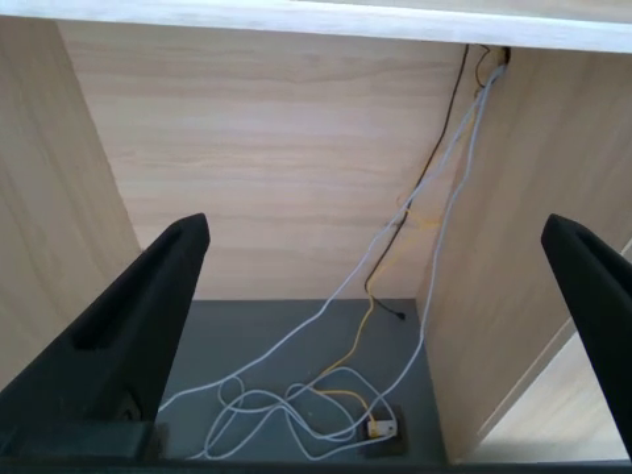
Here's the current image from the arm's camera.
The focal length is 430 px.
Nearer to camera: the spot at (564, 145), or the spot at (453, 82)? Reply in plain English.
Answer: From the camera's viewpoint, the closer of the spot at (564, 145) and the spot at (453, 82) is the spot at (564, 145).
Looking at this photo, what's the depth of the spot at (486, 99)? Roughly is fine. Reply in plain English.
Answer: Seen from the camera, the spot at (486, 99) lies at a depth of 32 inches.
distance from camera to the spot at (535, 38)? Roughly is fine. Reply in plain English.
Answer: The spot at (535, 38) appears at a camera distance of 11 inches.
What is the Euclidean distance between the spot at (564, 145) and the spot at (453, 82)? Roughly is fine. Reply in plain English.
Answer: The 3D distance between the spot at (564, 145) and the spot at (453, 82) comes to 12 inches.
